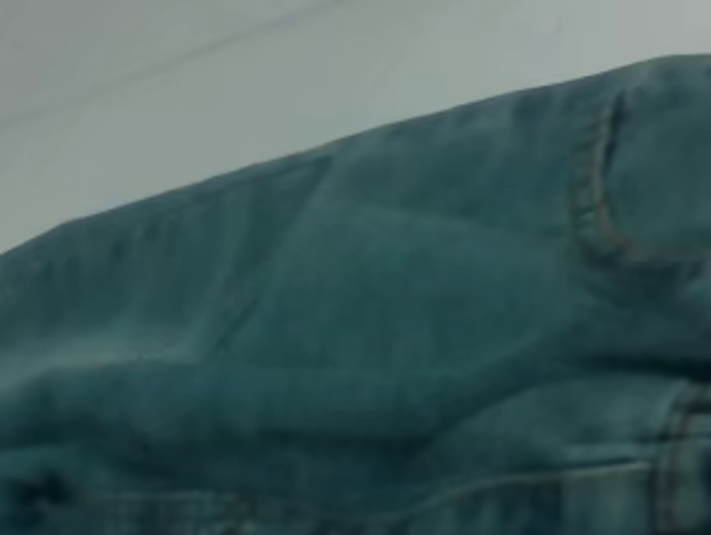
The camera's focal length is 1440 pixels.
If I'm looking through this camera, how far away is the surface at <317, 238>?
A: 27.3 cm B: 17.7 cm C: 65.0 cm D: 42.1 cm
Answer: D
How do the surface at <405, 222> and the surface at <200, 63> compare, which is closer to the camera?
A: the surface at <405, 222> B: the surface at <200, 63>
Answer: A
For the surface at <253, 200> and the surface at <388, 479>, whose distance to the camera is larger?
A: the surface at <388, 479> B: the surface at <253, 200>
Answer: B
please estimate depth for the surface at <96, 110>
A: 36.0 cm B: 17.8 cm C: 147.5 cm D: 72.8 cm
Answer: D
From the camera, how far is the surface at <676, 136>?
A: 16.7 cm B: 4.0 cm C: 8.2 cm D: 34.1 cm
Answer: D
